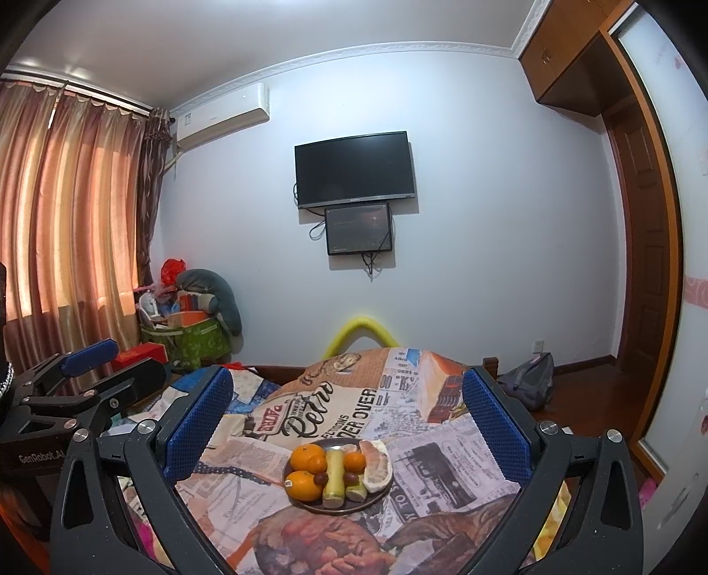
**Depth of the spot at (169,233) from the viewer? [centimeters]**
192.2 cm

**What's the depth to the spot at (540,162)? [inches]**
53.2 in

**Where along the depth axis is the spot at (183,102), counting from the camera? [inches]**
65.6 in

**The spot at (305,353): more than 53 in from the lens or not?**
Yep

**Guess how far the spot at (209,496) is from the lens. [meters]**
0.328 m

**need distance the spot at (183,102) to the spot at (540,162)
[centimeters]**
290.6 cm

